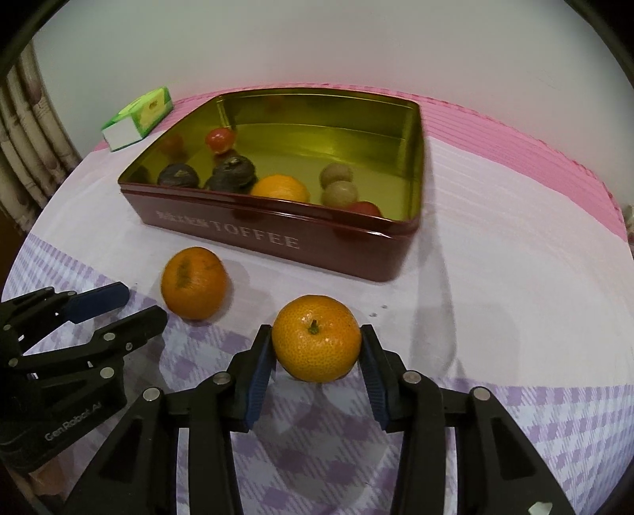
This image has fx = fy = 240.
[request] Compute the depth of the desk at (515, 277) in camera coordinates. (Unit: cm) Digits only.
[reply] 13.8
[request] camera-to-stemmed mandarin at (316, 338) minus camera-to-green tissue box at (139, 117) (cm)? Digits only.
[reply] -18.3
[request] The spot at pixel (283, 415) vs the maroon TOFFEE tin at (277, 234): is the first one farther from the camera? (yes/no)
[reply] No
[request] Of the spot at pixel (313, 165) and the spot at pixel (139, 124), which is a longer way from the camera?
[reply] spot at pixel (139, 124)
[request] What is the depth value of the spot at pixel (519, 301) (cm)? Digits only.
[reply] 12.9
